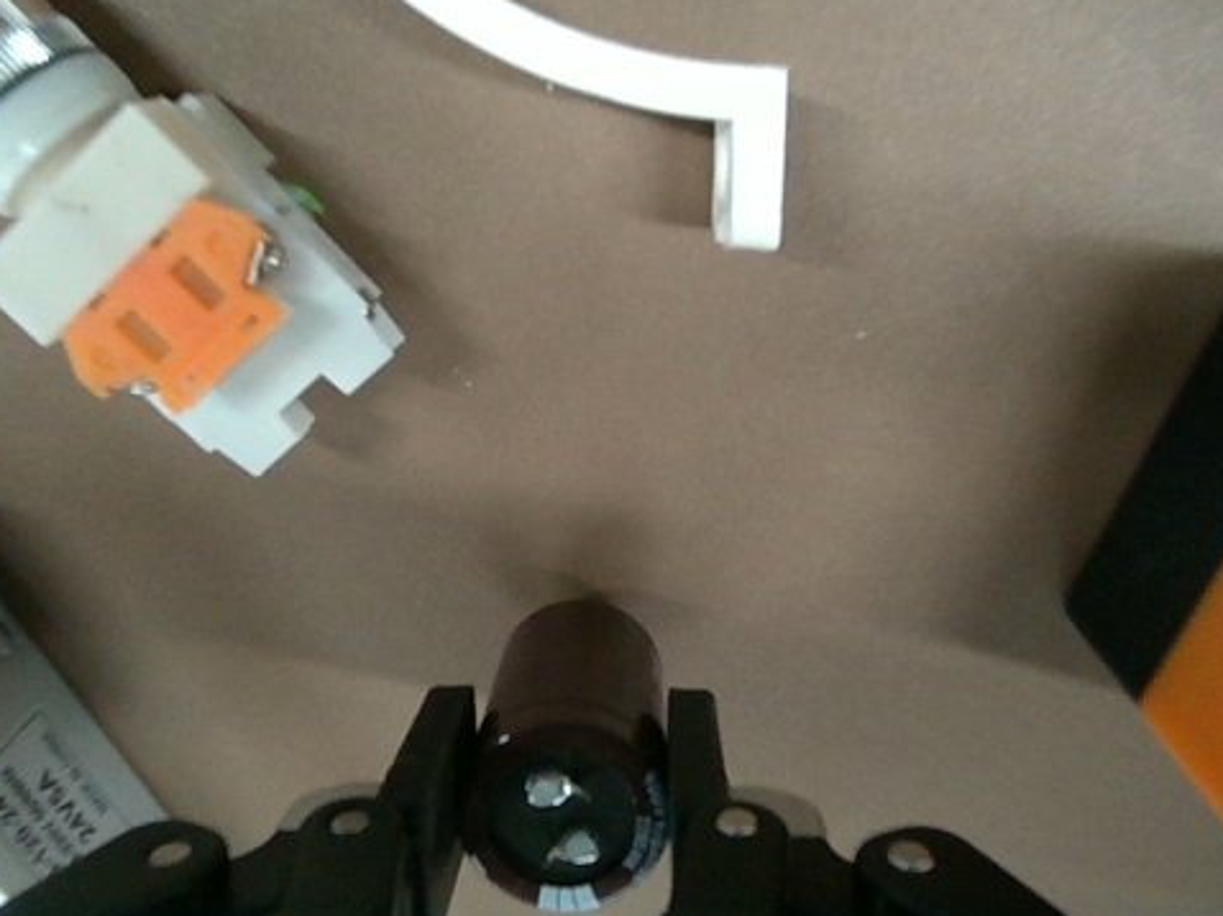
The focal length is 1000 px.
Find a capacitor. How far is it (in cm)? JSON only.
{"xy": [566, 794], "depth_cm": 13.7}
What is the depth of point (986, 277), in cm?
16.8
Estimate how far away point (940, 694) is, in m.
0.20
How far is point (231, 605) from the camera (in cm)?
18.8
